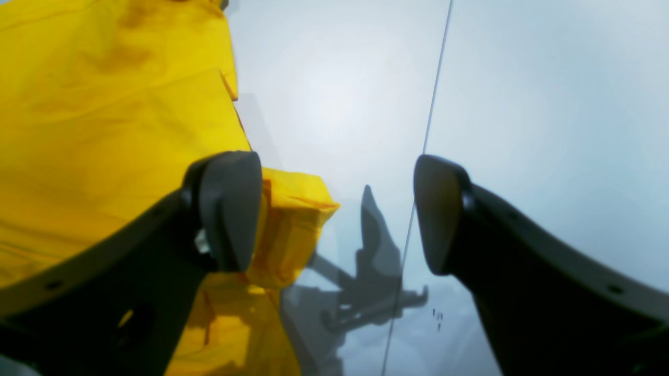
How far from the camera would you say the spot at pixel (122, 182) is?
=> 18.5 cm
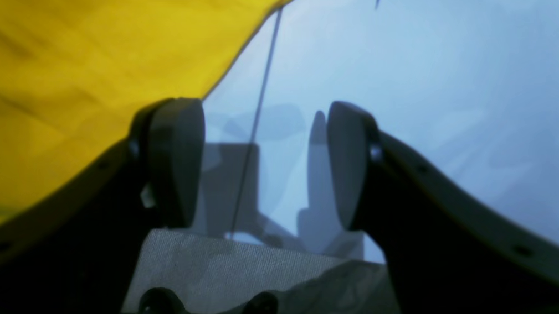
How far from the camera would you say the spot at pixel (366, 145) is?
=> 8.3 cm
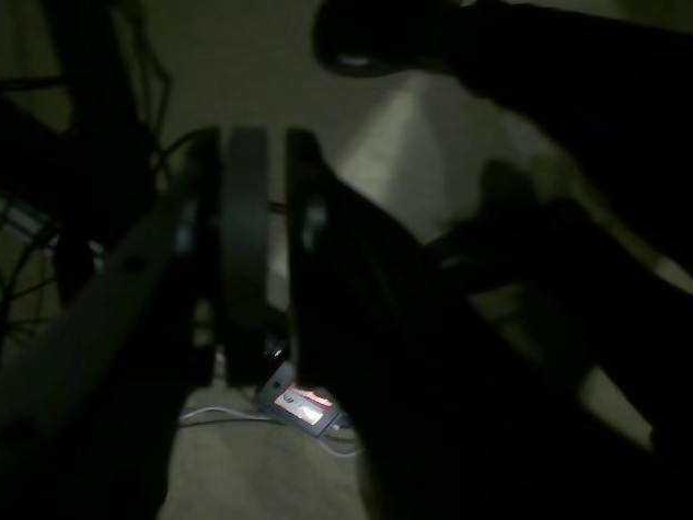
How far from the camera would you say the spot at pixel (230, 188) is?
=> 8.9 cm
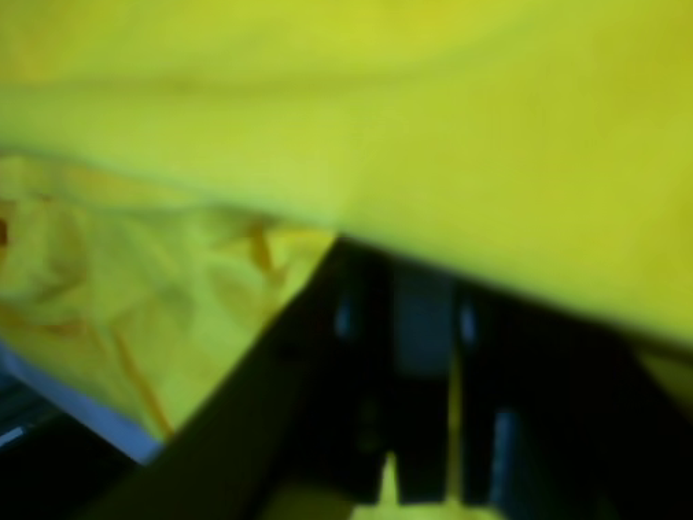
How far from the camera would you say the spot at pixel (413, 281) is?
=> 9.3 cm
